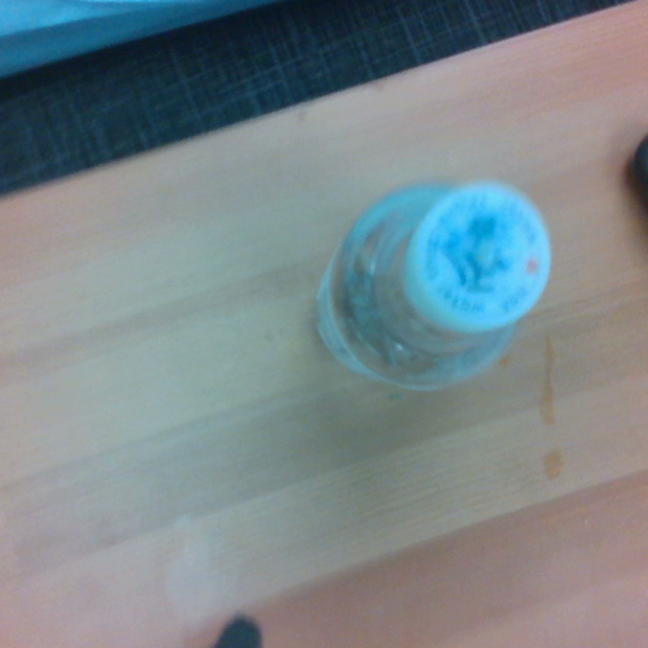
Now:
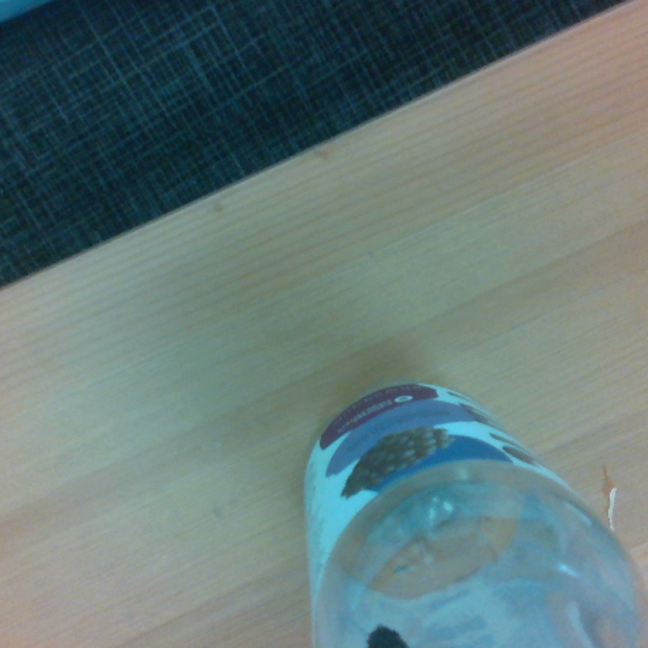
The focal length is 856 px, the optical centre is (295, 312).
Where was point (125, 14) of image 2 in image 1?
[207, 64]
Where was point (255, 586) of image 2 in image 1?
[289, 396]
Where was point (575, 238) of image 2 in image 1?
[540, 170]
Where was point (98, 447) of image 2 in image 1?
[193, 278]
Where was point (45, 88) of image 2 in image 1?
[133, 117]
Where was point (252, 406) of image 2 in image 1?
[303, 262]
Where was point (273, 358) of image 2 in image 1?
[322, 230]
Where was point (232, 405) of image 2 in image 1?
[290, 260]
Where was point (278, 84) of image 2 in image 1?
hidden
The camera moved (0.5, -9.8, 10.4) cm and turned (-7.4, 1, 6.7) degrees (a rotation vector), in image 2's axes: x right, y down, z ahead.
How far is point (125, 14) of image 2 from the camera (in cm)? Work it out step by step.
Same point in image 1: (207, 64)
Lens distortion: small
Corrected for the turn = (207, 64) rotated by (7.4, -1, -6.7) degrees = (151, -48)
Parallax in y = -48 - 14 = -62 px
Pixels from centre = -48 - 312 = -360 px
Depth = (focal length * move down - pixels from centre * move ahead) / parallax = (856 * (-9.8) - (-360) * 10.4) / (-62) = (-8388.8 - (-3744)) / (-62) = -4644.8 / (-62) = 74.9 cm
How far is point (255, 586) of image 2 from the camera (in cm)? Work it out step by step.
Same point in image 1: (289, 396)
Lens distortion: small
Corrected for the turn = (289, 396) rotated by (7.4, -1, -6.7) degrees = (277, 286)
Parallax in y = 286 - 586 = -300 px
Pixels from centre = 286 - 312 = -26 px
Depth = (focal length * move down - pixels from centre * move ahead) / parallax = (856 * (-9.8) - (-26) * 10.4) / (-300) = (-8388.8 - (-270.4)) / (-300) = -8118.4 / (-300) = 27.1 cm
